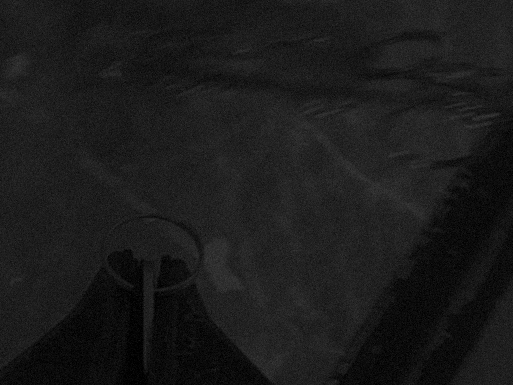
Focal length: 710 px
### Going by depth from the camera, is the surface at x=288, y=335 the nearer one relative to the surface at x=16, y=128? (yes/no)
No.

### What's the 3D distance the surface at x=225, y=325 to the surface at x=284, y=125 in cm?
9.6

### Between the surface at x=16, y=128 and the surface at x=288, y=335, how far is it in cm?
18.8

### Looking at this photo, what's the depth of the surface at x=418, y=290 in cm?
43.6

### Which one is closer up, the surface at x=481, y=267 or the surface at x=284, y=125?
surface at x=284, y=125

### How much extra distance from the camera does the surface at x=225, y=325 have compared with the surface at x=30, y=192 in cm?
8.7

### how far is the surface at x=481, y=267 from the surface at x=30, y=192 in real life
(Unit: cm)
32.4

